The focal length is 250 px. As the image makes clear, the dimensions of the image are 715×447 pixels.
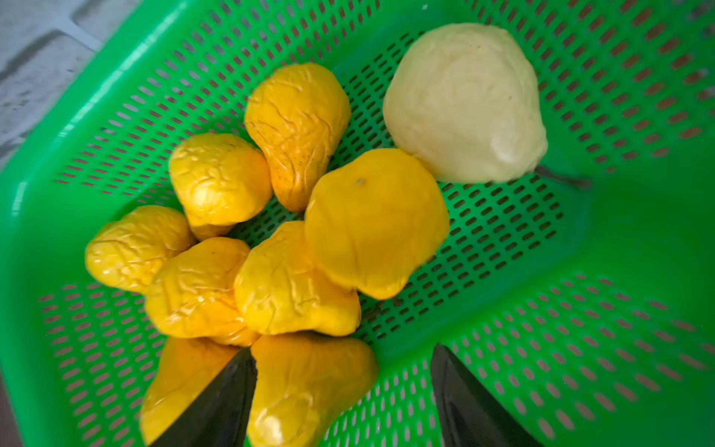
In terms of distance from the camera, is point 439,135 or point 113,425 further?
point 113,425

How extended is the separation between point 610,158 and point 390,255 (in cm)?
13.2

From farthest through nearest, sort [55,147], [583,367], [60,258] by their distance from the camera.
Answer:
[60,258] > [55,147] > [583,367]

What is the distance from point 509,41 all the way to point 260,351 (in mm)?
202

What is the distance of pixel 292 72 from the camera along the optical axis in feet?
0.480

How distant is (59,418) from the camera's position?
14.9cm

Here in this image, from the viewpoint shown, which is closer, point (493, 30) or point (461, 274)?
point (493, 30)

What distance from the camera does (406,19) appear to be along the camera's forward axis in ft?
0.591

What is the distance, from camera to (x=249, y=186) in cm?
16.5

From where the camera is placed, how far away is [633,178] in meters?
0.128

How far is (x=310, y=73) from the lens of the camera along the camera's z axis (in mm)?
147

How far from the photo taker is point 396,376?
16.9 cm

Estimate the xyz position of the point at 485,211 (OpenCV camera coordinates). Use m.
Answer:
(0.094, -0.006, 0.168)

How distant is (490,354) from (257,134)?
184mm

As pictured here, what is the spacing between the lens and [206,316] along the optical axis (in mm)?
156

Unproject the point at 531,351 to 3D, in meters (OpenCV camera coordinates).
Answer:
(0.094, 0.063, 0.127)

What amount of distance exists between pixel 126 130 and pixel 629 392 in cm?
28.1

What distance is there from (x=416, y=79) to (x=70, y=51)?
0.300 metres

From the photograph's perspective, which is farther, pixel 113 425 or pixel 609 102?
pixel 113 425

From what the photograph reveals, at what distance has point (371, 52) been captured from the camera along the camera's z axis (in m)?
0.188

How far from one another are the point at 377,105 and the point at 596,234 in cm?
15.6

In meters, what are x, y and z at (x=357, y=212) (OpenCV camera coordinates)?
(0.005, -0.003, 0.115)

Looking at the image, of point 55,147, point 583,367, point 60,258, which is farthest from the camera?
point 60,258
